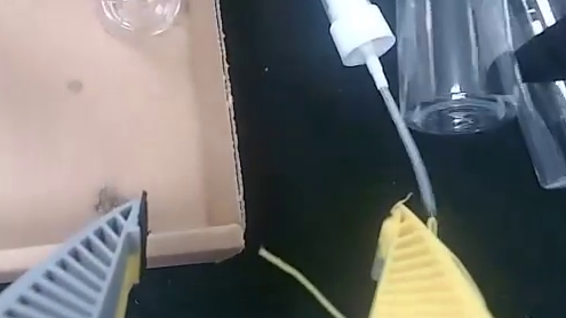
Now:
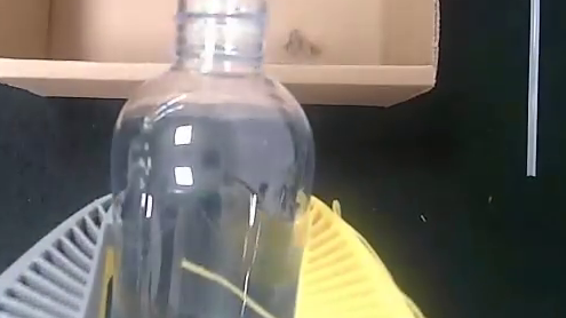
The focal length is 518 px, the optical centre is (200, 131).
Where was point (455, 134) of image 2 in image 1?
[291, 291]
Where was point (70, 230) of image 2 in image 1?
on the gripper
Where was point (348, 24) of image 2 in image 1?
[164, 177]
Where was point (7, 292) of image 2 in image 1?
on the gripper
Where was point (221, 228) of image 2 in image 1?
out of view
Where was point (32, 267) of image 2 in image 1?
on the gripper
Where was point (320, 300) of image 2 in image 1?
on the gripper
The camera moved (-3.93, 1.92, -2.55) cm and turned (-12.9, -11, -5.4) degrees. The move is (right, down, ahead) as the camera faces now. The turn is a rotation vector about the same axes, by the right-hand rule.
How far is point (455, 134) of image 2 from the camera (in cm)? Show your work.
Same point in image 1: (291, 291)
Lens distortion: small
With the camera's turn undone = (291, 291) rotated by (12.9, 11, 5.4) degrees = (381, 187)
Shift in x = 381 - 455 = -74 px
Pixels from centre = 381 - 200 = 181 px
Depth = (focal length · move right - pixels from centre · move ahead) / shift = (518 · (-3.93) - 181 · (-2.55)) / (-74) = (-2035.74 - (-461.55)) / (-74) = -1574.19 / (-74) = 21.3 cm
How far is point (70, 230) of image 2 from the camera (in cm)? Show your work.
Same point in image 1: it moves with the camera, so can't triangulate
Depth ≈ 10.8 cm
